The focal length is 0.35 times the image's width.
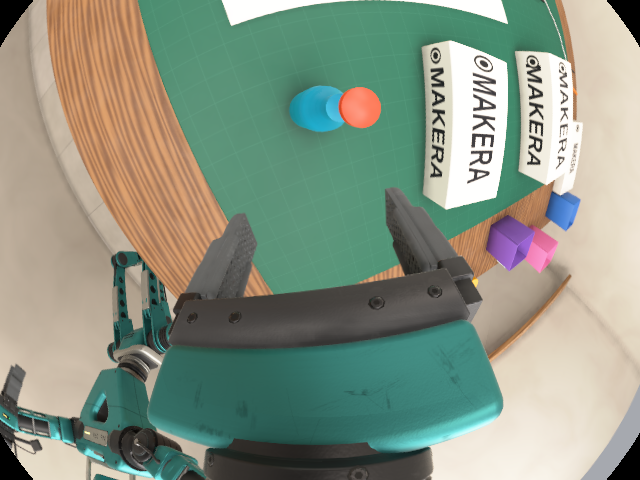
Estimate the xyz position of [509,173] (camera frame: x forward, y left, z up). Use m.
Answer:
(0.547, -0.639, 0.224)

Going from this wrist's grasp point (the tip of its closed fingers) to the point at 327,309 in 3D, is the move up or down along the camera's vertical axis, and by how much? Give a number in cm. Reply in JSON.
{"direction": "down", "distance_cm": 3.5}

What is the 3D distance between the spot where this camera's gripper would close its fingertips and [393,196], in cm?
5.3

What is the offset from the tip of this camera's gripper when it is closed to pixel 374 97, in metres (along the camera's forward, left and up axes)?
(0.006, -0.048, 0.104)

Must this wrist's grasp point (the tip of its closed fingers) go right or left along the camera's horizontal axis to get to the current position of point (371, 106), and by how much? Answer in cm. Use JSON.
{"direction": "right", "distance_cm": 4.4}

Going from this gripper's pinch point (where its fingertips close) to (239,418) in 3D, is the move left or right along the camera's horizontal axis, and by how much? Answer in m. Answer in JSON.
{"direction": "left", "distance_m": 0.016}

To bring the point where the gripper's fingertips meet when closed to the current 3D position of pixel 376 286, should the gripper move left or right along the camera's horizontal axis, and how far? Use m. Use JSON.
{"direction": "right", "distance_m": 0.019}

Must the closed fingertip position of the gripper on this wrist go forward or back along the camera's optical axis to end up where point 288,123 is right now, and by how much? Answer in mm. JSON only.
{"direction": "forward", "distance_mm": 202}

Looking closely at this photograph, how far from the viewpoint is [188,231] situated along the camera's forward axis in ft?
1.354

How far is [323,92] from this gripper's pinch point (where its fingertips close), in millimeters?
177

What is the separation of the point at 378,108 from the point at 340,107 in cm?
3.3

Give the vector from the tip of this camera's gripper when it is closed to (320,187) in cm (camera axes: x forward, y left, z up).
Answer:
(28.2, -0.3, 8.8)

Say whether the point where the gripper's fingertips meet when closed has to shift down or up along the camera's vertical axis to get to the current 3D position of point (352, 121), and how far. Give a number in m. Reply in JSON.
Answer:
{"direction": "up", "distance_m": 0.082}

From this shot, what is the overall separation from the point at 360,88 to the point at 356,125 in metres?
0.033

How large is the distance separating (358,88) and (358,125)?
0.032 meters

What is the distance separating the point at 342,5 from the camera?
0.245m

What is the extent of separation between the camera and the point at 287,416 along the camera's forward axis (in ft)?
0.125

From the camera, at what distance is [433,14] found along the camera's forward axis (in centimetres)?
26.4

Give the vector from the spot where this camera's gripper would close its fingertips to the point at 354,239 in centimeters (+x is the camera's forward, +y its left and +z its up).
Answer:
(37.0, -8.3, -1.4)

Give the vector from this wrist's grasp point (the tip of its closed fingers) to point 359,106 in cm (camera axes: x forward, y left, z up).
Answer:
(0.4, -3.4, 9.2)
